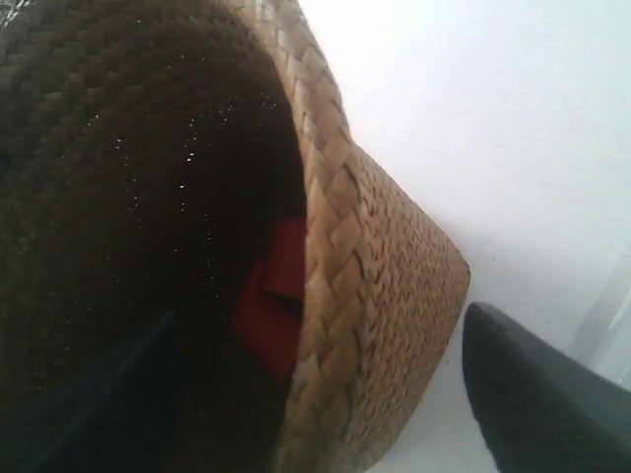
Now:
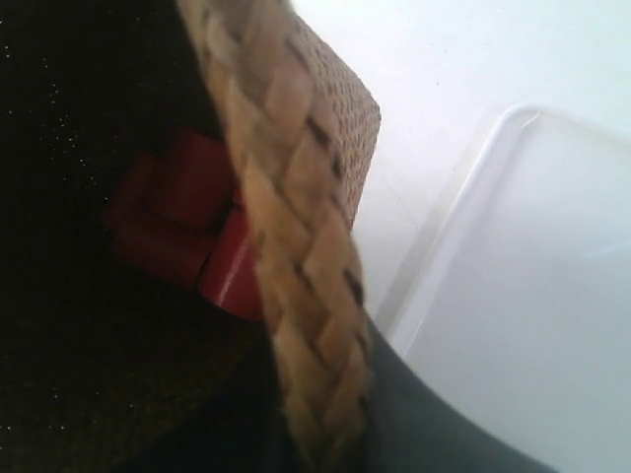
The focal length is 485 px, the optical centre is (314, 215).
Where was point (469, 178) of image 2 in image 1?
out of view
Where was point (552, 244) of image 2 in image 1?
out of view
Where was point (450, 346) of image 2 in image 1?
out of view
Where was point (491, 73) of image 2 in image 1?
out of view
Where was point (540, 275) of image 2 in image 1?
out of view
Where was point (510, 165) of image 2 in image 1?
out of view
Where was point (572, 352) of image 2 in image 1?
out of view
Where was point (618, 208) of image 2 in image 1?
out of view
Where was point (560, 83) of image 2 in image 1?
out of view
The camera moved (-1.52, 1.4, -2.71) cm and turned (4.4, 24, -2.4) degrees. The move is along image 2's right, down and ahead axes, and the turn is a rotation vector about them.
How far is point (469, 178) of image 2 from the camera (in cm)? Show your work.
In image 1: out of view, so can't triangulate
Depth ≈ 37.9 cm
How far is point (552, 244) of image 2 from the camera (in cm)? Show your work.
In image 1: out of view, so can't triangulate
Depth ≈ 35.7 cm
